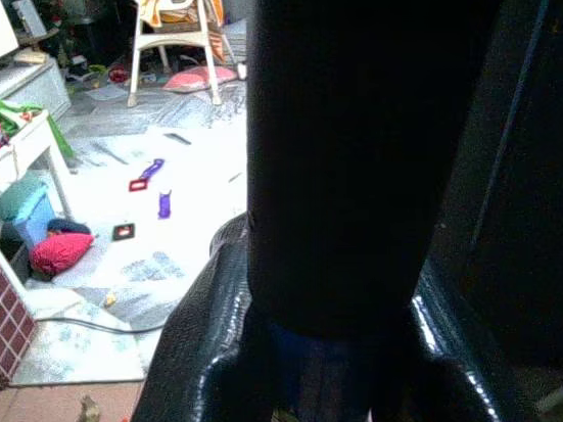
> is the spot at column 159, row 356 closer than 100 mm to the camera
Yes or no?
yes
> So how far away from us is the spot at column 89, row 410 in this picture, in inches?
~36.2 in
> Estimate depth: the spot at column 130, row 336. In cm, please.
~108.2 cm
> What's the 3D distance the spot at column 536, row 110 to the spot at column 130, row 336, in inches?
~40.5 in
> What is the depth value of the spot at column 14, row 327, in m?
~1.021 m
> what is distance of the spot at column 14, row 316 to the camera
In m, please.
~1.024 m
